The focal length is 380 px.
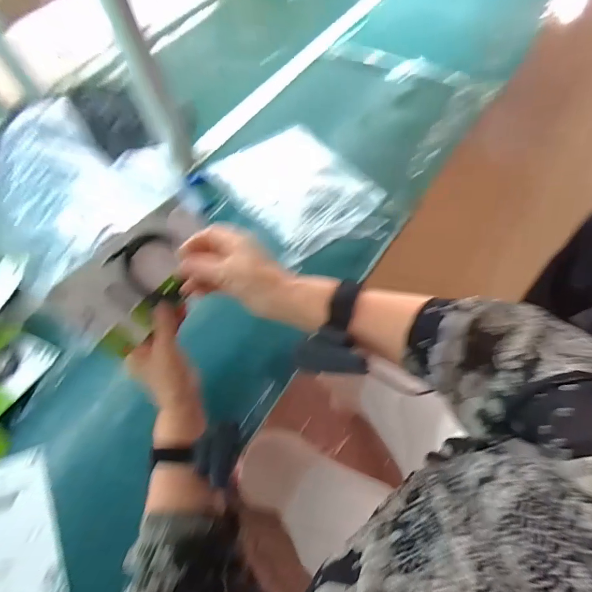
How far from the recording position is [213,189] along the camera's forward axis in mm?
702

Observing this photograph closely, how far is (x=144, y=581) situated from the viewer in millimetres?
347

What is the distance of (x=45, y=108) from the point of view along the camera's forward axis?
2.274 ft

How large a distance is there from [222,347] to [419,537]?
0.330 m

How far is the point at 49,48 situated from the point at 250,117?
0.650m

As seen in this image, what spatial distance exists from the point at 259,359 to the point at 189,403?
12.0cm

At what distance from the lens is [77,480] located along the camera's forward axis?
465mm

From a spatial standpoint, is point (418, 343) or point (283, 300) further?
point (283, 300)

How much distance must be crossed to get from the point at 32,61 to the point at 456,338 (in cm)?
120.9

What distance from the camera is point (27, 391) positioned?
0.527 m

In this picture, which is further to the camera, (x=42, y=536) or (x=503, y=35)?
(x=503, y=35)

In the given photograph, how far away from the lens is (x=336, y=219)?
64.0cm

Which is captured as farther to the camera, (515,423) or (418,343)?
(418,343)

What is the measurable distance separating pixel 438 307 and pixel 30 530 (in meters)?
0.497

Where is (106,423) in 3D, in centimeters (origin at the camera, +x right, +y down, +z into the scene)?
(-24.2, 16.5, 49.7)

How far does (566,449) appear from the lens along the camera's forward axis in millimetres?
210

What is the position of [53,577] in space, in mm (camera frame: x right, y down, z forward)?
(-256, 300, 403)

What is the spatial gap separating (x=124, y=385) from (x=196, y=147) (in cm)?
48.9

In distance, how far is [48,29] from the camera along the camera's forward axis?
1091 millimetres

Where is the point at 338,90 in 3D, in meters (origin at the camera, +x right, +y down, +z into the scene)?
(0.099, -0.454, 0.872)

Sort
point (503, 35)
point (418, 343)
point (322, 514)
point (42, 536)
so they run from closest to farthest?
point (418, 343), point (42, 536), point (322, 514), point (503, 35)

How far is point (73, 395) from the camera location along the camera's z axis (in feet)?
1.722

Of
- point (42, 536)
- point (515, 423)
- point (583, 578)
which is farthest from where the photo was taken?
point (42, 536)
